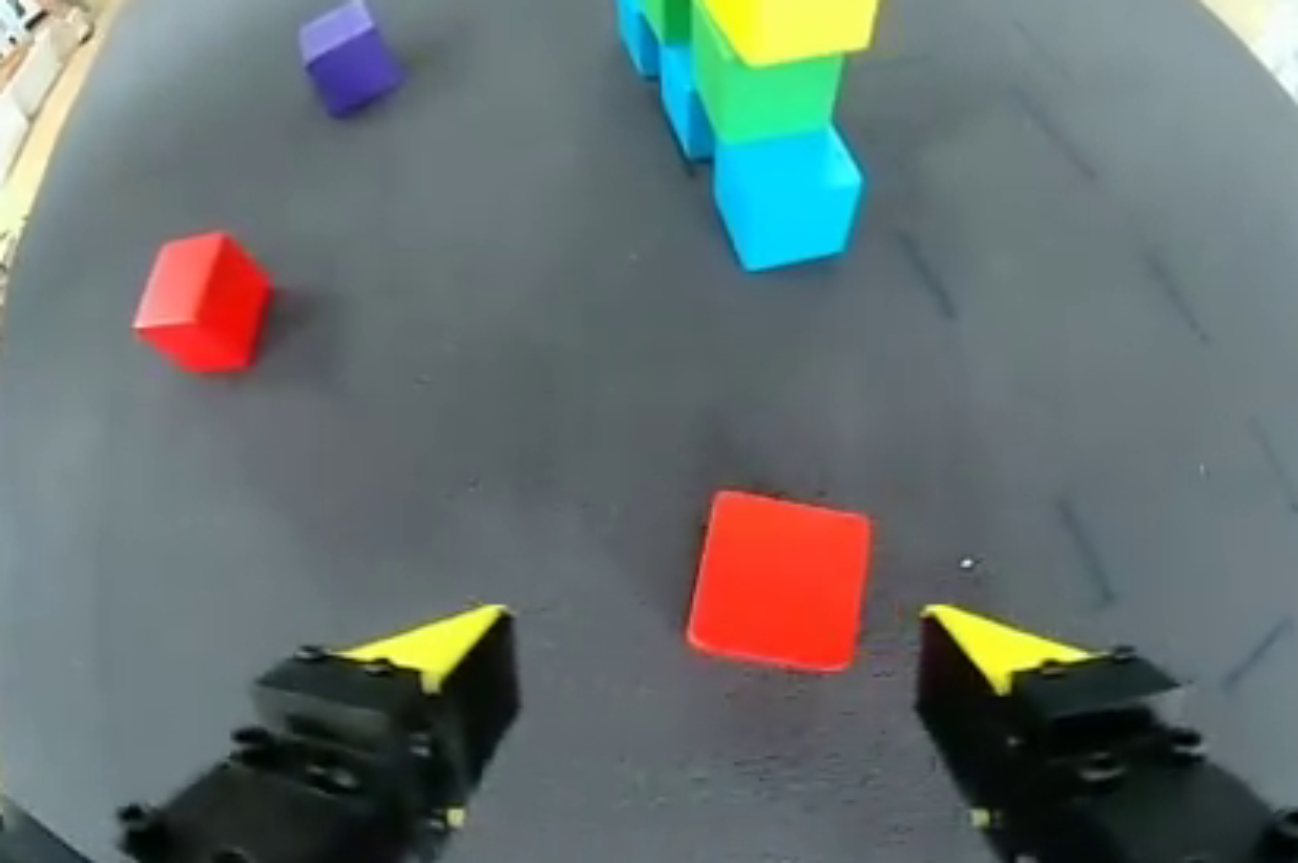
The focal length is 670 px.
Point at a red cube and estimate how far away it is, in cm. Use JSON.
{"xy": [779, 584], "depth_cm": 11.6}
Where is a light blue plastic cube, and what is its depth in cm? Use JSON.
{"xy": [789, 196], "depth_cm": 15.9}
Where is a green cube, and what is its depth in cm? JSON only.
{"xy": [754, 102], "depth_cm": 14.6}
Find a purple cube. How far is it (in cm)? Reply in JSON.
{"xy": [348, 58], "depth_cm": 18.7}
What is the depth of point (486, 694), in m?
0.087
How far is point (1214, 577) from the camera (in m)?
0.146
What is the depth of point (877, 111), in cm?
21.0
